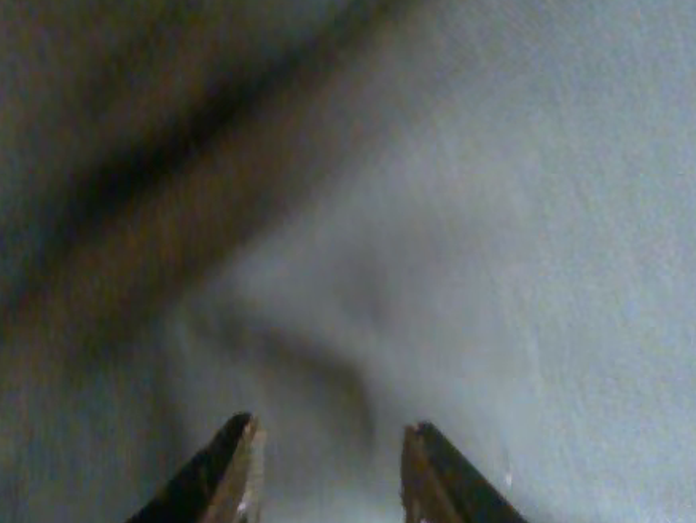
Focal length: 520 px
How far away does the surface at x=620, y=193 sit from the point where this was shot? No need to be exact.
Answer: 11 cm
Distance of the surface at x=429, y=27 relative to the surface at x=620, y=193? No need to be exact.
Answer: 5 cm
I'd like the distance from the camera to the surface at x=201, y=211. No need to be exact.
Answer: 11 cm
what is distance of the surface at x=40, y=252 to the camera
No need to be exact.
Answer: 11 cm
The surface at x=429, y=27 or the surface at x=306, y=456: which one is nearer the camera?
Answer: The surface at x=429, y=27
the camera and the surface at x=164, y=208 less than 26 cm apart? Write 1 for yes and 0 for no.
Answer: 1
